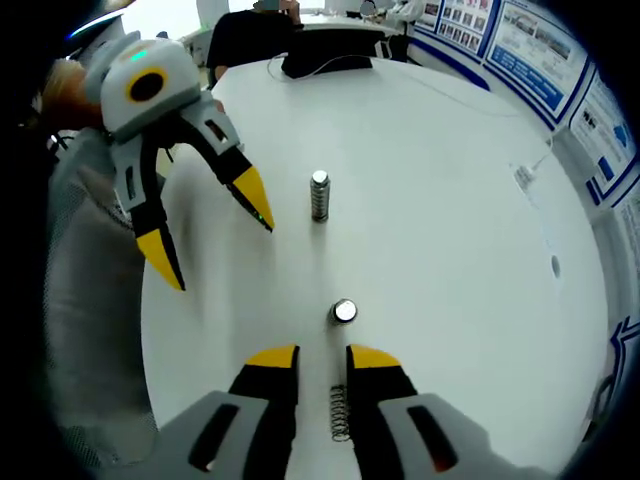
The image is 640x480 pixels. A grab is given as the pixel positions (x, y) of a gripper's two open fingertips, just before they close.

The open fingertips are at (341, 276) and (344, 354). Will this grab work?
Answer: Yes

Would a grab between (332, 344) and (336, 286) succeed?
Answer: Yes

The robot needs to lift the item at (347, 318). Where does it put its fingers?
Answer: [[326, 293], [356, 335]]

